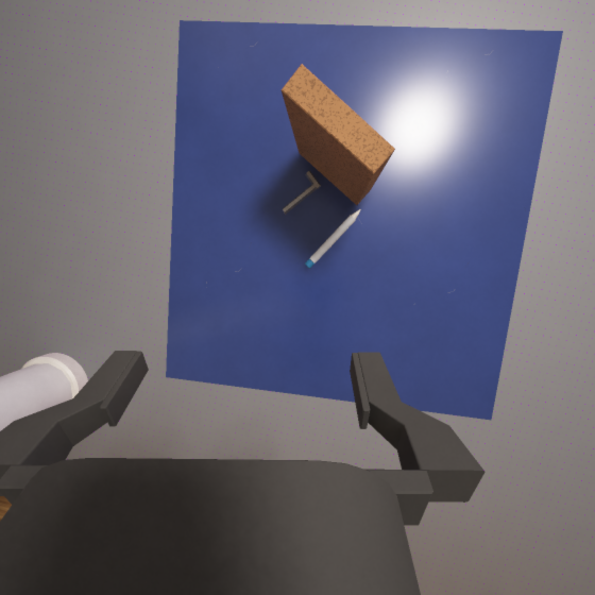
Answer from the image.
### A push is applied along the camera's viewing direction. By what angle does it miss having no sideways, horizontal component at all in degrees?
About 9 degrees

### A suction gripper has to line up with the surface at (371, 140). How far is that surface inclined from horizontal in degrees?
About 0 degrees

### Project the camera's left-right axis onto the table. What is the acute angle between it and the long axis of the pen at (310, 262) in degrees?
About 47 degrees

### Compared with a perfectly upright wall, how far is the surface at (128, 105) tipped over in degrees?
About 90 degrees

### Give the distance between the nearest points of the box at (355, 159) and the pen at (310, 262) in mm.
About 6mm

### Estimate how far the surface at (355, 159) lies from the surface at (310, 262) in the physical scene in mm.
About 154mm

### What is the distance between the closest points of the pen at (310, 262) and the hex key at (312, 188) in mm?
About 48mm

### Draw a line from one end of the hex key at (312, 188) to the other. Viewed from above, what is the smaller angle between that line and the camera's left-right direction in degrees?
About 37 degrees

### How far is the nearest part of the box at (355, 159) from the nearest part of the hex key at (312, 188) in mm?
About 6mm

